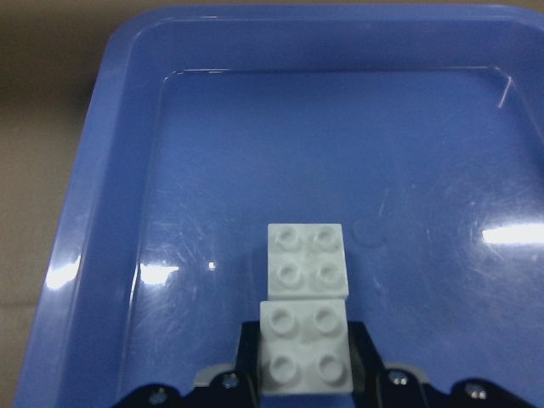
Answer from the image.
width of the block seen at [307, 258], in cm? About 3 cm.
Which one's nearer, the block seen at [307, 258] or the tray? The block.
